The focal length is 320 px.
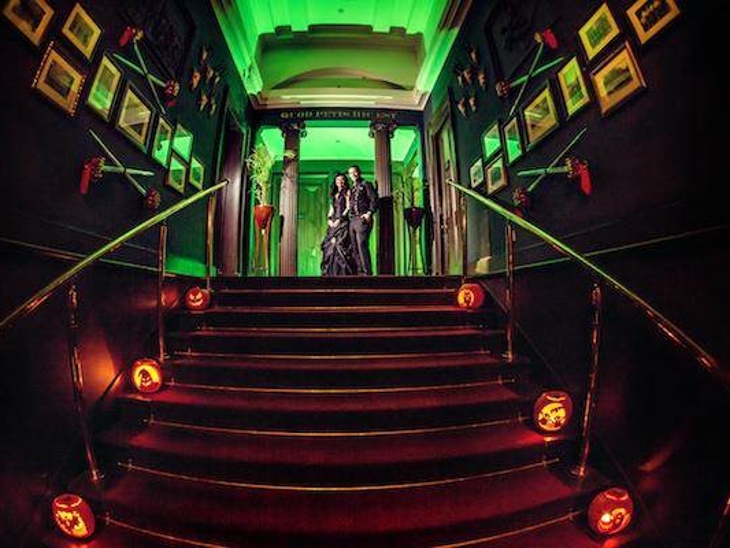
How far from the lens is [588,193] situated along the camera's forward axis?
2331 mm

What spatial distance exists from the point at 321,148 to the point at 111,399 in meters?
7.99

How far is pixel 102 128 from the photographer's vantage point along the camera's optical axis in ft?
7.66

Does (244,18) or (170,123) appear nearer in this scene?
(170,123)

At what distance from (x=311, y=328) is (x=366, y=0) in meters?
6.18

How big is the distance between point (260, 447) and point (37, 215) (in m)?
1.79

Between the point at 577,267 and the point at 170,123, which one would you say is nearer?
the point at 577,267

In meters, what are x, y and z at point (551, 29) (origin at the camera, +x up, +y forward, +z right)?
(2.10, 2.80, 1.59)

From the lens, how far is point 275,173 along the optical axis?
8690mm

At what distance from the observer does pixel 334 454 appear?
64.3 inches

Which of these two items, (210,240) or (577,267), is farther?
(210,240)

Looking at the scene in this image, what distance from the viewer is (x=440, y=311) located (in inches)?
107

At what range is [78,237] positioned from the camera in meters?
1.99

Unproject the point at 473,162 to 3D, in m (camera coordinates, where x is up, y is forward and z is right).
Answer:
(1.57, 4.53, 1.51)

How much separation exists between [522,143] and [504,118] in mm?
564

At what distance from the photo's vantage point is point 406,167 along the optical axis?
8.85 metres

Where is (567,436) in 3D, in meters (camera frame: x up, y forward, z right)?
(-0.90, 1.82, 1.12)

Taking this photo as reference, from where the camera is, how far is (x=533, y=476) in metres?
1.70

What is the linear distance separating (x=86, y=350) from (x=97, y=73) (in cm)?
200

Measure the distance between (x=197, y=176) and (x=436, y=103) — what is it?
447cm

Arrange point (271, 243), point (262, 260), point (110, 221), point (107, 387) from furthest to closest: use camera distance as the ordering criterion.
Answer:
1. point (271, 243)
2. point (262, 260)
3. point (110, 221)
4. point (107, 387)

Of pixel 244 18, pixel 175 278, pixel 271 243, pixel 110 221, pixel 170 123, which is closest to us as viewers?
pixel 110 221

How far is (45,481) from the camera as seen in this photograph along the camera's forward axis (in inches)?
60.4
